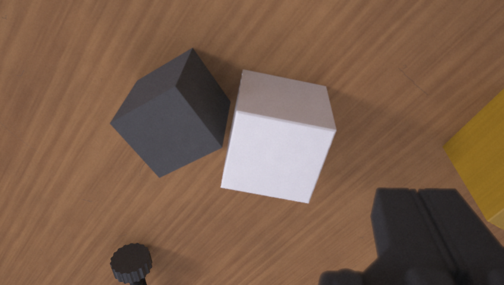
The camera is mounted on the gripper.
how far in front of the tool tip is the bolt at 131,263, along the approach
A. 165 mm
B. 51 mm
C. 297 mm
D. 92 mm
D. 92 mm
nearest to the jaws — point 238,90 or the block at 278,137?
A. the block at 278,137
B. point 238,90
A. the block at 278,137
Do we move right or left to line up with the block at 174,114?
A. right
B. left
B. left
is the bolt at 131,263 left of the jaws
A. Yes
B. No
A. Yes
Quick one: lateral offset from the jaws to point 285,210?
19 mm to the left
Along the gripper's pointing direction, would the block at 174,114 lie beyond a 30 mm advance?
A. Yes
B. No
A. Yes
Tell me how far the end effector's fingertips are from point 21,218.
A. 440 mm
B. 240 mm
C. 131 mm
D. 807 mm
B. 240 mm
